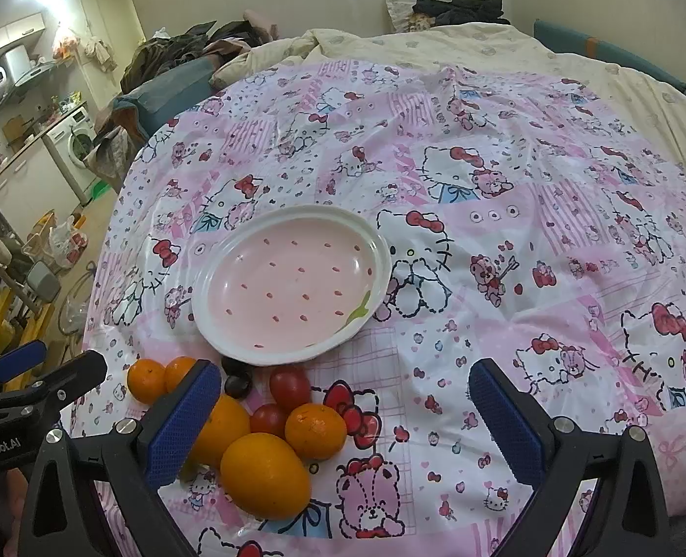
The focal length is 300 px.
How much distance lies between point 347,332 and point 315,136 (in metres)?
0.389

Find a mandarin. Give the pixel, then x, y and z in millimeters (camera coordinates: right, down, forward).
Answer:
(315, 431), at (-18, 101, 182)

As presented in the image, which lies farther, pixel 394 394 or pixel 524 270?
pixel 524 270

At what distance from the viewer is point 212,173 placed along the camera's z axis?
47.0 cm

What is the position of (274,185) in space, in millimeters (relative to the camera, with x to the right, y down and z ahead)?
(-97, -132, 407)

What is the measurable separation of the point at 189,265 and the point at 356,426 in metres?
0.263

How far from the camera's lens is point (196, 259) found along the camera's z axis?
0.335m

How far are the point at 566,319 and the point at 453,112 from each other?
1.269 feet

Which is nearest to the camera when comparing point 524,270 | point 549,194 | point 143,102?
point 524,270

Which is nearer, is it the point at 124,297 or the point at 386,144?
the point at 124,297

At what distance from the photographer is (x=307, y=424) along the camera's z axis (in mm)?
184

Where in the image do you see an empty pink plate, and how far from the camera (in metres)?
[220, 328], 0.265 metres

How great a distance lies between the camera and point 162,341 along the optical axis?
0.273 m

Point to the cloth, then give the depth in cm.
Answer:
(529, 244), 27.1 cm

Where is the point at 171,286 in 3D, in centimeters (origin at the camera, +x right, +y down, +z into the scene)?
(-20.0, 1.0, 31.3)

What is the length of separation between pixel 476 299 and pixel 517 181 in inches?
6.87

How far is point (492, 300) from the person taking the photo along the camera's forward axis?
0.259 metres

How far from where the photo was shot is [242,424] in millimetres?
200

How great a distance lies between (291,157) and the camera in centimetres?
48.4

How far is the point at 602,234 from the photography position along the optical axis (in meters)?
0.244
